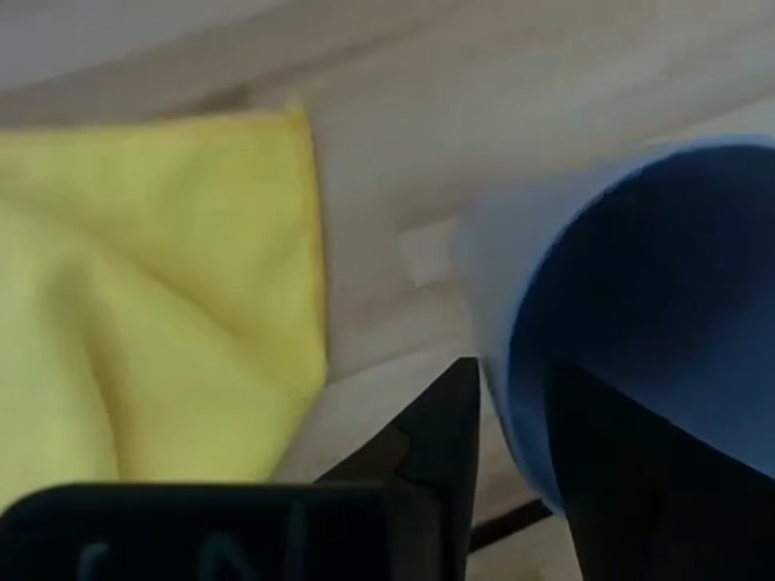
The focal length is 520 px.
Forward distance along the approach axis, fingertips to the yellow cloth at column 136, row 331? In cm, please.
7.1

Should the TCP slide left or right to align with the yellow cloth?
left

